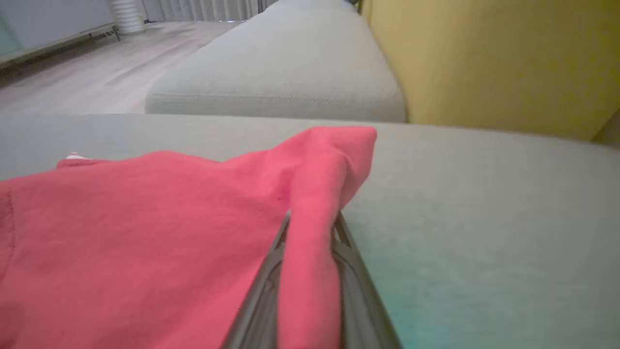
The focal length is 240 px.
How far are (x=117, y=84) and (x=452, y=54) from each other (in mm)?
1827

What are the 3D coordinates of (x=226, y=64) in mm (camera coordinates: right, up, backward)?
(-182, 279, -512)

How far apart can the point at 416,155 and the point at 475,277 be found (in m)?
0.130

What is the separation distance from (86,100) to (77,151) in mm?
1530

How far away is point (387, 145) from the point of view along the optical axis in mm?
251

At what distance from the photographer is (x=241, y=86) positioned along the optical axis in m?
0.470

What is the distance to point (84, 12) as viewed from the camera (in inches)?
75.84

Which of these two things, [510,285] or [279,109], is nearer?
[510,285]

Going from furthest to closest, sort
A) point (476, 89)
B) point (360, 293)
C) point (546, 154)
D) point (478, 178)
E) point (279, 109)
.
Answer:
point (279, 109) → point (476, 89) → point (546, 154) → point (478, 178) → point (360, 293)

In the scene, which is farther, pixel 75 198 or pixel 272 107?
pixel 272 107

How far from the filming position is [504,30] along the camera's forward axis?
1.009 ft

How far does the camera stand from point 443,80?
39.4 cm

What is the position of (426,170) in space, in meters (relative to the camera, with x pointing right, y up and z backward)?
(0.105, 0.021, -0.216)

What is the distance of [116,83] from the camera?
4.780 feet

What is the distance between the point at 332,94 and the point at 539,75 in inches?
12.59

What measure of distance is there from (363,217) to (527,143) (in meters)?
0.255

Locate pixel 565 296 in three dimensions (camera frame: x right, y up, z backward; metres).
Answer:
(0.149, -0.060, -0.132)

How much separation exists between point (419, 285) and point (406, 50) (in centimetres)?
58.5

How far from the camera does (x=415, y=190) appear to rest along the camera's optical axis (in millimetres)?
194

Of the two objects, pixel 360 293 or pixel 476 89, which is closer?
pixel 360 293

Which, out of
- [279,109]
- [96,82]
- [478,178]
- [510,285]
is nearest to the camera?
[510,285]

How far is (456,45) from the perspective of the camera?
1.161 feet

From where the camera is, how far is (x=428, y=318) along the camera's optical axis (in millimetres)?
123
